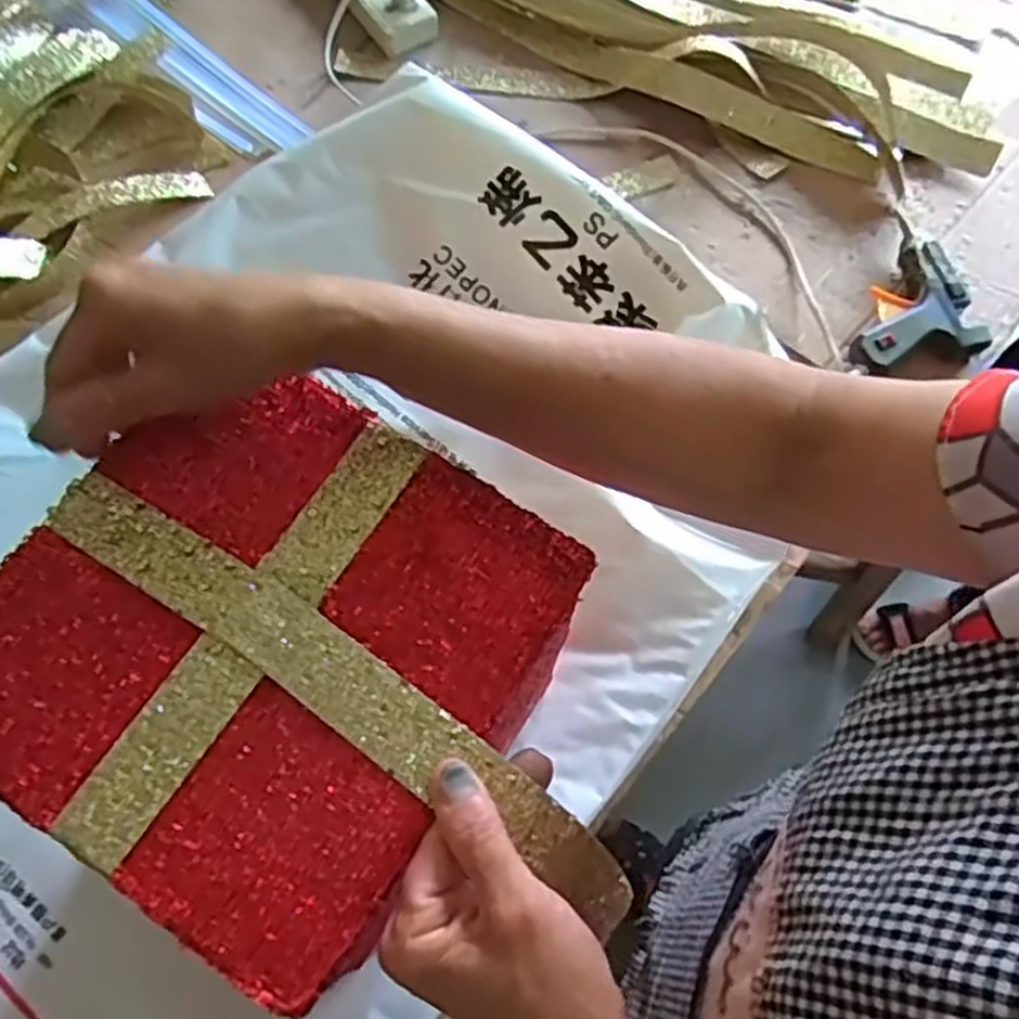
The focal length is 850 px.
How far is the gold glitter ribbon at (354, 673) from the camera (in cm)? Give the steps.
Edges: (73, 488), (627, 902)
Real size ~ 29.0 cm
Size in the image = sqrt((627 - 73)**2 + (902 - 488)**2) = 692 px
Depth = focal length * real size / size in the image = 850 * 29.0 / 692 = 35.6 cm
